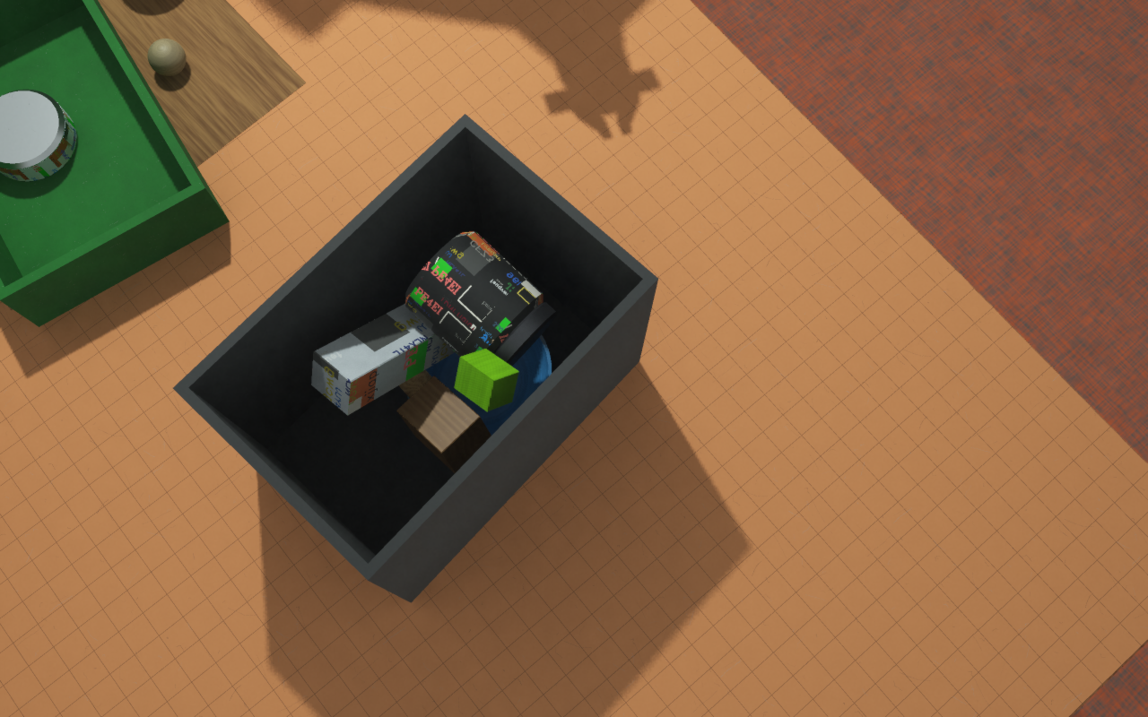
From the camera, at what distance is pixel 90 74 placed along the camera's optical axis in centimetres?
110.6

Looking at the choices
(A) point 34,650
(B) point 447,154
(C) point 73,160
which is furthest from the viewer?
(C) point 73,160

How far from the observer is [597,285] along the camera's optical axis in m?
0.91

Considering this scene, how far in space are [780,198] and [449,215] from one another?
334mm

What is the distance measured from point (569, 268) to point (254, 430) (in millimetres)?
304

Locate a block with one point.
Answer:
[486, 379]

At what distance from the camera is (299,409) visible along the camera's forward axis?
3.257ft

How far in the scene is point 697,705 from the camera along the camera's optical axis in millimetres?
943

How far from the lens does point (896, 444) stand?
1.01 meters

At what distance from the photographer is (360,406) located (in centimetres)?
86.9

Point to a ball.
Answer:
(167,57)

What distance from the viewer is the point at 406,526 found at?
2.508ft

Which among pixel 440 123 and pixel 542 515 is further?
pixel 440 123

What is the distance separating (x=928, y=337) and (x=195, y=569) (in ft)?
2.30

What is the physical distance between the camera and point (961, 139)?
2.06m

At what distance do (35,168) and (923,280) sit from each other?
0.85 metres

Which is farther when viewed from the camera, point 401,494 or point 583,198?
point 583,198

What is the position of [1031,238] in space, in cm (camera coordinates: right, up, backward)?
(83.2, 21.8, -200.6)

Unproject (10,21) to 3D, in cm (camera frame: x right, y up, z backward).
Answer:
(-55.8, 33.3, -109.3)
